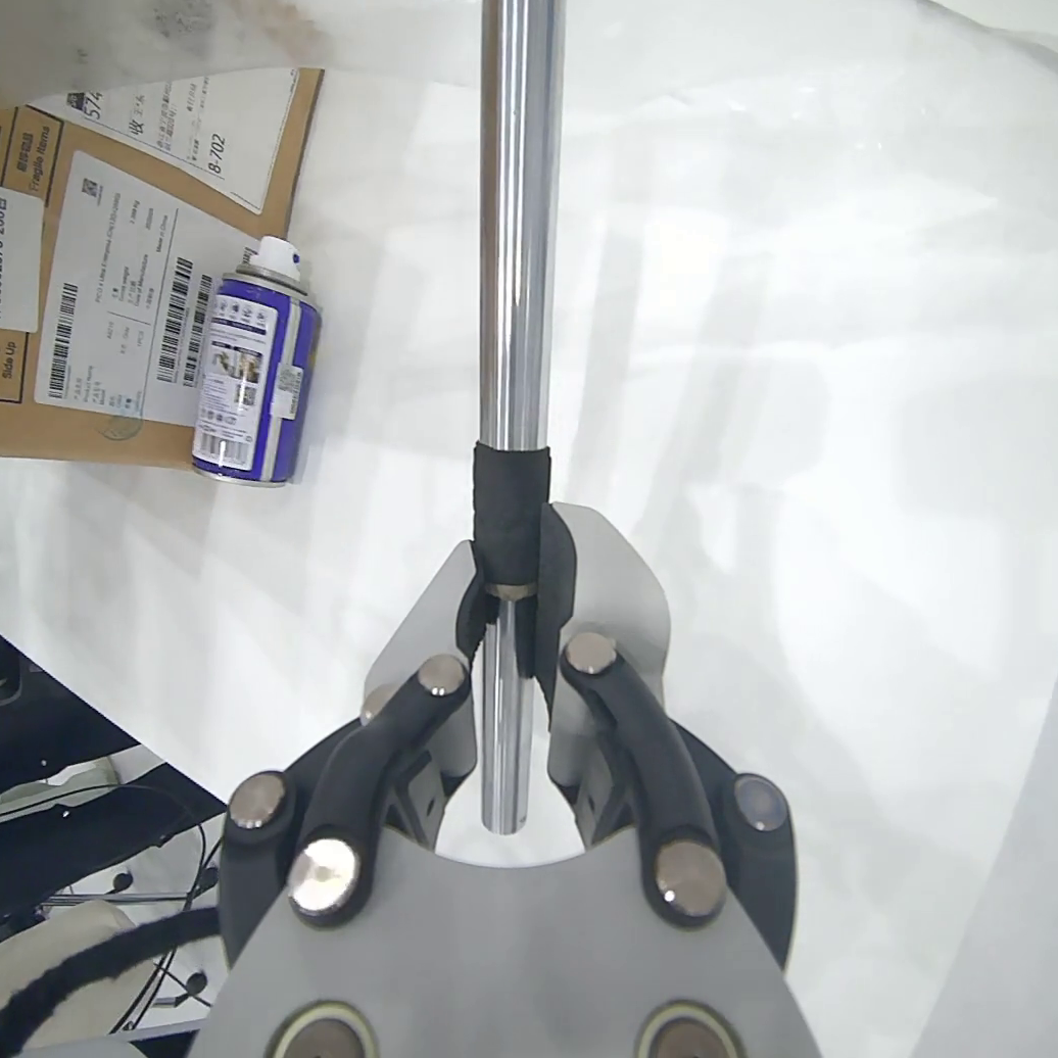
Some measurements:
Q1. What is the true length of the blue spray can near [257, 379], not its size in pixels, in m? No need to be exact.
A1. 0.12 m

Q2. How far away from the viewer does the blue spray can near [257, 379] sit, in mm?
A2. 235 mm

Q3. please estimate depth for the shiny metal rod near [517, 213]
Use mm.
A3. 88 mm

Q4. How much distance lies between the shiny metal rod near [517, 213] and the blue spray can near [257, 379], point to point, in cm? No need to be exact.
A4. 20 cm

